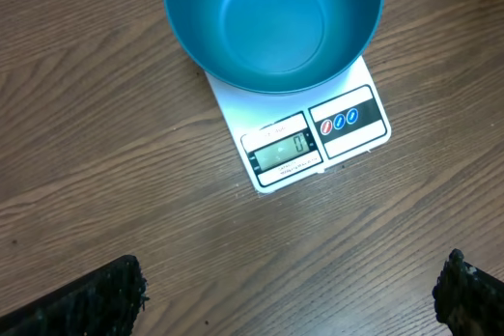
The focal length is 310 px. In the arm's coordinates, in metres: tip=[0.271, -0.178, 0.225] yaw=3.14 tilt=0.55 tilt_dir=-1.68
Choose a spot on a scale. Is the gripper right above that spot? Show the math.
Scale: at (300, 131)
Going straight down, the gripper lands at: (280, 214)
Gap right in the image ≈ 0.019 m
Gap up in the image ≈ 0.083 m
Image right, in the arm's axes = (cos(yaw), sin(yaw)) = (cos(3.14), sin(3.14)) = (-1.000, 0.002)
Image up, in the arm's axes = (-sin(yaw), cos(yaw)) = (-0.002, -1.000)
Move = gap right × image right + gap up × image up = 0.019 × (-1.000, 0.002) + 0.083 × (-0.002, -1.000) = (-0.019, -0.083) m
New position = tip + move = (0.271, -0.178) + (-0.019, -0.083) = (0.252, -0.261) m
Distance to move = √((-0.019)² + (-0.083)²) = 0.085 m
Lined up (within 0.02 m)? 0.085 ≥ 0.02, so no
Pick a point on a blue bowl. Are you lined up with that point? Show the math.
Blue bowl: at (274, 40)
Going straight down, the gripper lands at: (280, 214)
Gap right in the image ≈ -0.008 m
Gap up in the image ≈ 0.173 m
Image right, in the arm's axes = (cos(yaw), sin(yaw)) = (cos(3.14), sin(3.14)) = (-1.000, 0.002)
Image up, in the arm's axes = (-sin(yaw), cos(yaw)) = (-0.002, -1.000)
Move = gap right × image right + gap up × image up = -0.008 × (-1.000, 0.002) + 0.173 × (-0.002, -1.000) = (0.008, -0.173) m
New position = tip + move = (0.271, -0.178) + (0.008, -0.173) = (0.279, -0.351) m
Distance to move = √(0.008² + (-0.173)²) = 0.173 m
Lined up (within 0.02 m)? 0.173 ≥ 0.02, so no
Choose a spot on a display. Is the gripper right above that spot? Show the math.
Display: at (283, 151)
Going straight down, the gripper lands at: (280, 214)
Gap right in the image ≈ 0.002 m
Gap up in the image ≈ 0.064 m
Image right, in the arm's axes = (cos(yaw), sin(yaw)) = (cos(3.14), sin(3.14)) = (-1.000, 0.002)
Image up, in the arm's axes = (-sin(yaw), cos(yaw)) = (-0.002, -1.000)
Move = gap right × image right + gap up × image up = 0.002 × (-1.000, 0.002) + 0.064 × (-0.002, -1.000) = (-0.002, -0.064) m
New position = tip + move = (0.271, -0.178) + (-0.002, -0.064) = (0.269, -0.242) m
Distance to move = √((-0.002)² + (-0.064)²) = 0.064 m
Lined up (within 0.02 m)? 0.064 ≥ 0.02, so no
